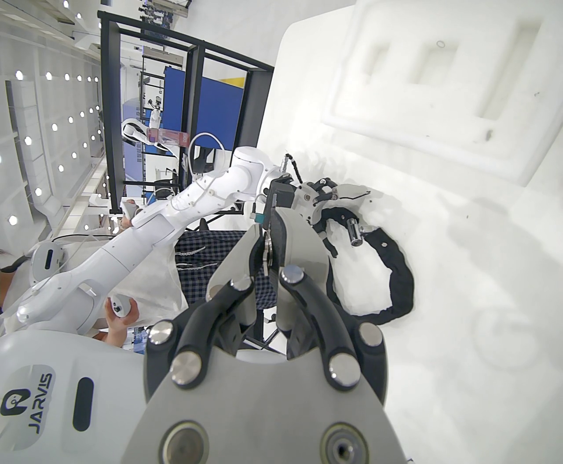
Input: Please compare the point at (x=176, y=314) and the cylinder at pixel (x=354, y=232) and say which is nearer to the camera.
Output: The cylinder at pixel (x=354, y=232)
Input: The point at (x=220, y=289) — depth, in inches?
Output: 3.3 inches
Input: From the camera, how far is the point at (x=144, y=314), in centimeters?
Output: 68.1 centimeters
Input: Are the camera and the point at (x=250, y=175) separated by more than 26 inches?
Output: No
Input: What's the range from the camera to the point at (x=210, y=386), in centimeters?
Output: 5.3 centimeters
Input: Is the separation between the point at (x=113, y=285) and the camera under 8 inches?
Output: No
